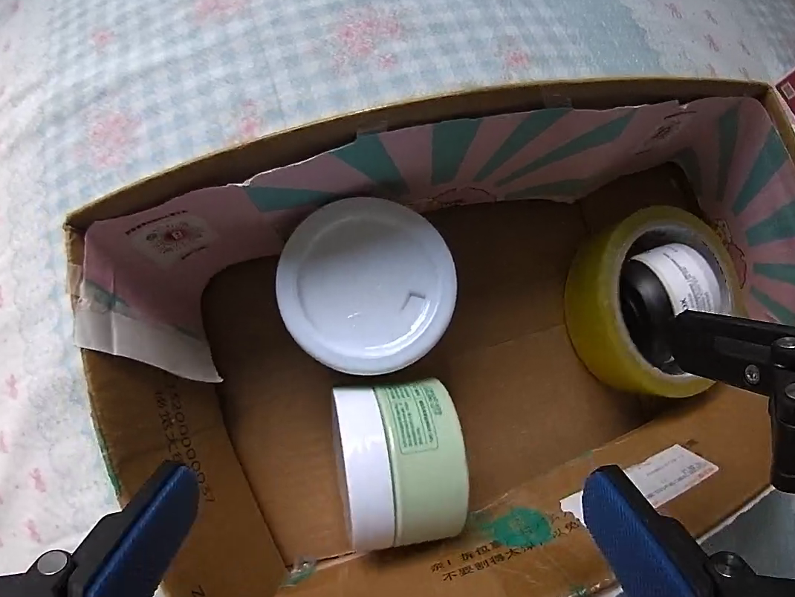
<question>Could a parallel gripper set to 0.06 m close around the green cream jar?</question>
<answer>yep</answer>
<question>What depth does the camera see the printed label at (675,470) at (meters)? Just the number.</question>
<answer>0.161</answer>
